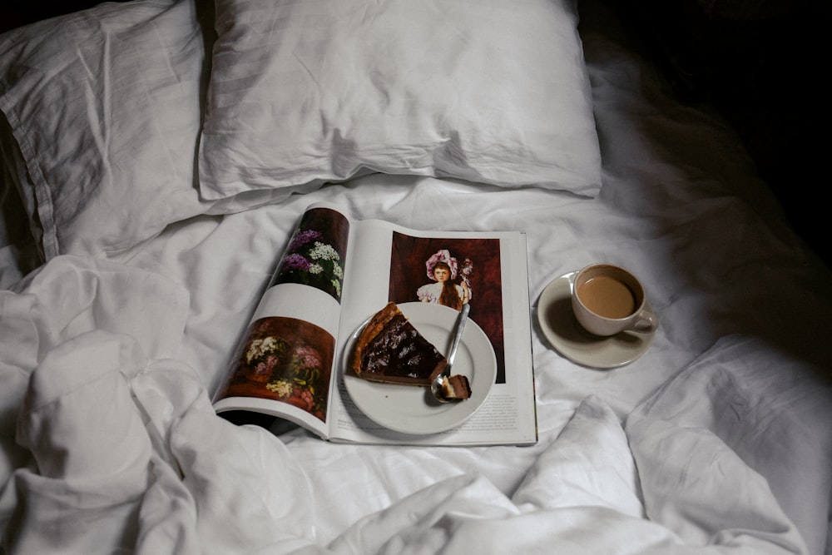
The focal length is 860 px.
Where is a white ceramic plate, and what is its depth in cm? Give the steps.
Position in the image: (420, 398)
Edges: (368, 417), (487, 337)
Size in pixels = sqrt((487 - 368)^2 + (417 - 337)^2) = 143 px
Physical size ≈ 17.4 cm
Depth = focal length * physical size / size in pixels = 860 * 17.4 / 143 = 104.6 cm
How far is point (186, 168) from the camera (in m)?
1.189
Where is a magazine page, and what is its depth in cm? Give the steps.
Position in the image: (294, 330)
Edges: (264, 423), (332, 207)
Size in pixels = sqrt((332 - 264)^2 + (423 - 207)^2) = 226 px
Physical size ≈ 28.2 cm
Depth = focal length * physical size / size in pixels = 860 * 28.2 / 226 = 107.3 cm
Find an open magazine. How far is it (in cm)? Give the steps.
Position in the image: (349, 298)
Edges: (239, 345), (528, 330)
Size in pixels = sqrt((528 - 239)^2 + (345 - 330)^2) = 289 px
Physical size ≈ 37.0 cm
Depth = focal length * physical size / size in pixels = 860 * 37.0 / 289 = 110.1 cm
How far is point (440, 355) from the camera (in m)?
1.049
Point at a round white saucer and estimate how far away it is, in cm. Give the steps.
Position in the image: (581, 339)
Edges: (537, 302), (632, 360)
Size in pixels = sqrt((632 - 537)^2 + (360 - 302)^2) = 111 px
Physical size ≈ 14.4 cm
Depth = focal length * physical size / size in pixels = 860 * 14.4 / 111 = 111.6 cm
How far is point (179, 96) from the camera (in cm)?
121.7
